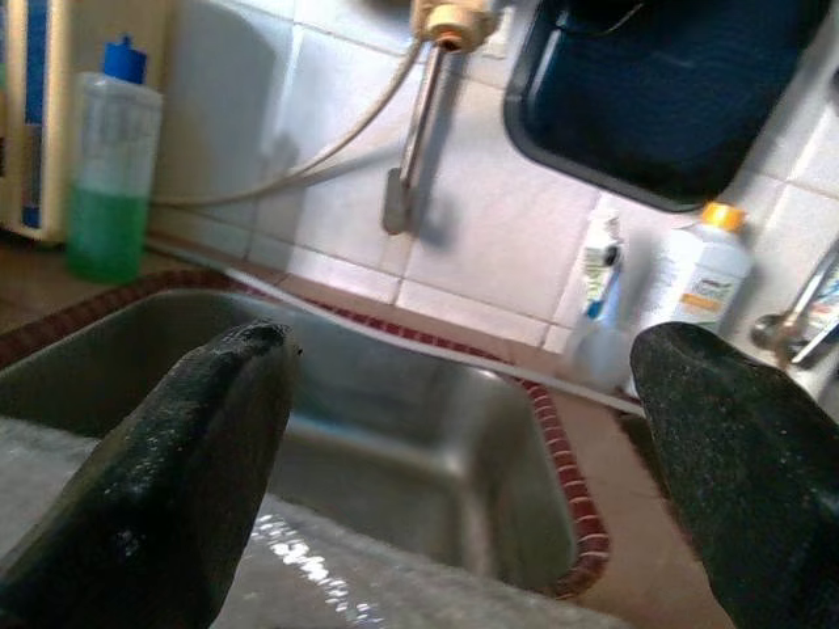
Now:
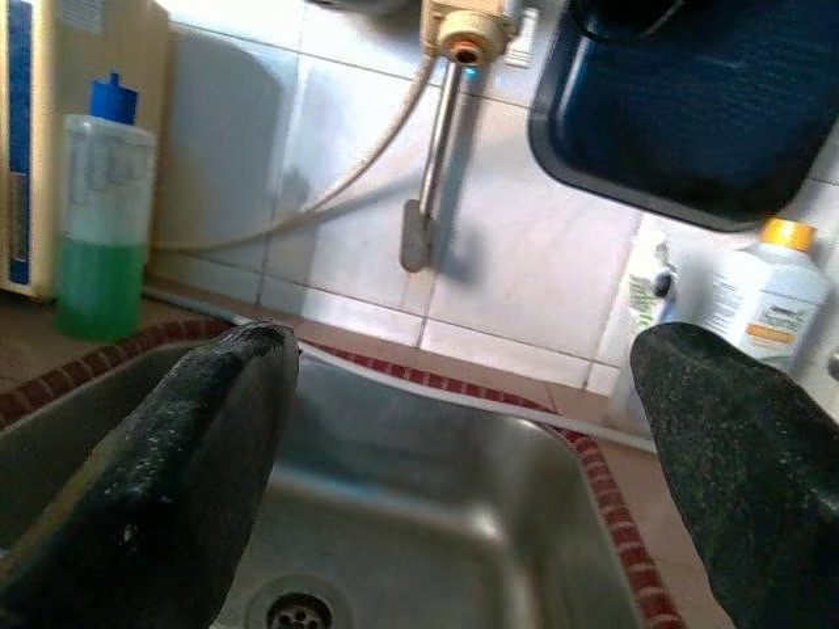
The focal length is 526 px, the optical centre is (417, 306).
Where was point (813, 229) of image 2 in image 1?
[744, 213]
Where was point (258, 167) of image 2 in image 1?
[251, 129]
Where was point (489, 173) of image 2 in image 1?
[465, 148]
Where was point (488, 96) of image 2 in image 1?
[468, 76]
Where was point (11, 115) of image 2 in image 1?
[27, 70]
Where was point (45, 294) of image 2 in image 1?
[54, 238]
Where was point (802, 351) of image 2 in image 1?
[727, 319]
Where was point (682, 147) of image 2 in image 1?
[637, 134]
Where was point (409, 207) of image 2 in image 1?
[391, 175]
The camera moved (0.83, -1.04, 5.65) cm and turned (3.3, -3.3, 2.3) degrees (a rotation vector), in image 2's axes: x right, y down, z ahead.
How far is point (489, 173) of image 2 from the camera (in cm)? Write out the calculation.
Same point in image 1: (465, 148)
Lens distortion: small
With the camera's turn undone = (465, 148) rotated by (-3.3, 3.3, -2.3) degrees = (489, 177)
Shift in y = 177 - 173 = 4 px, too small to triangulate
Depth by eye ≈ 54.3 cm
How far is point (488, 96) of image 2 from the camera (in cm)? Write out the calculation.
Same point in image 1: (468, 76)
Lens distortion: small
With the camera's turn undone = (468, 76) rotated by (-3.3, 3.3, -2.3) degrees = (489, 107)
Shift in y = 107 - 96 = 11 px
Pixels from centre = 107 - 306 = -199 px
Depth = (focal length · move down - pixels from centre · move ahead) / shift = (526 · (-1.04) - (-199) · 5.65) / 11 = (-547.04 - (-1124.35)) / 11 = 577.31 / 11 = 52.5 cm
